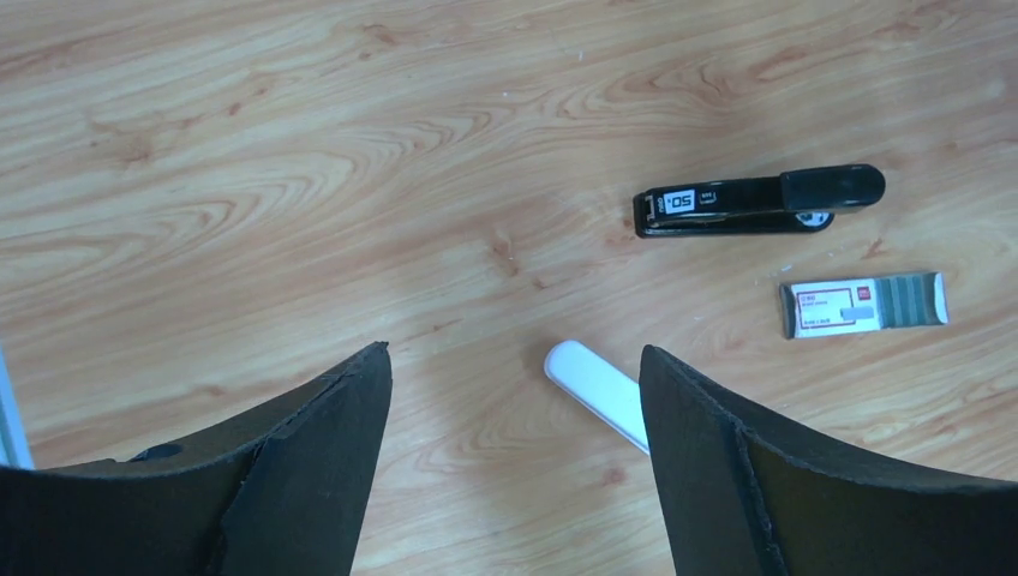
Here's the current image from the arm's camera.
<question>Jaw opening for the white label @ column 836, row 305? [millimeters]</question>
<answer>37 millimeters</answer>
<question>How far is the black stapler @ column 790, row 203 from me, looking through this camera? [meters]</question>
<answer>0.325 meters</answer>
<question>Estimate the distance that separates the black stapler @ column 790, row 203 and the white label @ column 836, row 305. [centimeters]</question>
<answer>9.9 centimeters</answer>
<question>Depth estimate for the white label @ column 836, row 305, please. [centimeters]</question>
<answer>37.2 centimeters</answer>
